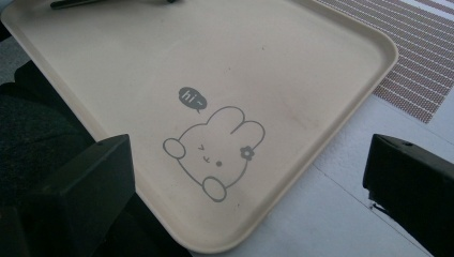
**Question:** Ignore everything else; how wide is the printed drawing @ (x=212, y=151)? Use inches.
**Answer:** 2.6 inches

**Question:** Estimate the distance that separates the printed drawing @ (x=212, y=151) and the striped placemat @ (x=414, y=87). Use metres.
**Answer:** 0.197 metres

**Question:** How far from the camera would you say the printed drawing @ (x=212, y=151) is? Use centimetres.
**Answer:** 18.7 centimetres

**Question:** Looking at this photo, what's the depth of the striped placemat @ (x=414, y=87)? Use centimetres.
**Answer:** 21.5 centimetres

